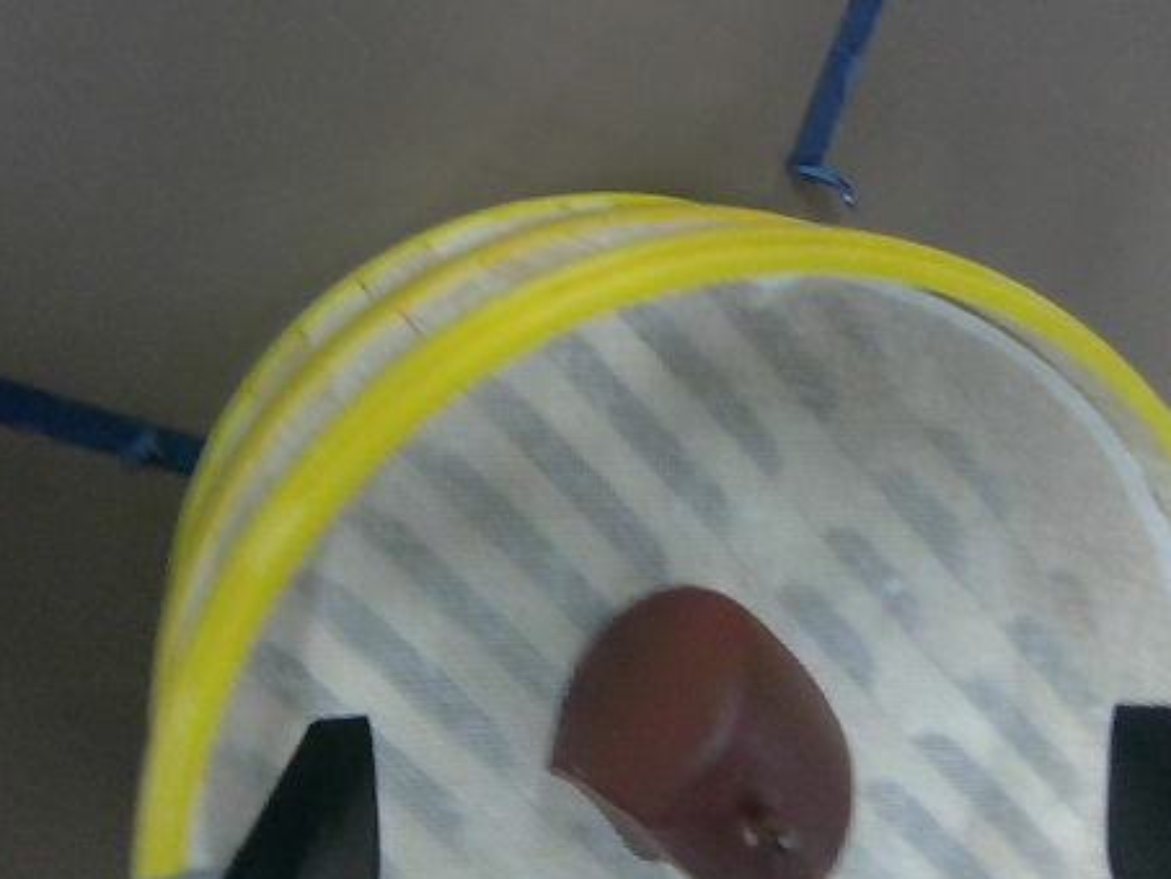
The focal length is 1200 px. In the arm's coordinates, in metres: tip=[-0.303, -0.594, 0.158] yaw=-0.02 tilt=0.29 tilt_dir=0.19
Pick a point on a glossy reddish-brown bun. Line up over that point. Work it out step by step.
Glossy reddish-brown bun: at (699, 735)
Going straight down, the gripper lands at: (595, 588)
Error right in the image ≈ 0.012 m
Error up in the image ≈ -0.022 m
Image right, in the arm's axes = (cos(yaw), sin(yaw)) = (cos(-0.02), sin(-0.02)) = (1.000, -0.020)
Image up, in the arm's axes = (-sin(yaw), cos(yaw)) = (0.020, 1.000)
Move = error right · image right + error up · image up = 0.012 · (1.000, -0.020) + (-0.022) · (0.020, 1.000) = (0.012, -0.022) m
New position = tip + move = (-0.303, -0.594) + (0.012, -0.022) = (-0.291, -0.616) m
Distance to move = √(0.012² + (-0.022)²) = 0.025 m
Lined up before moving (within 0.02 m)? 0.025 ≥ 0.02, so no
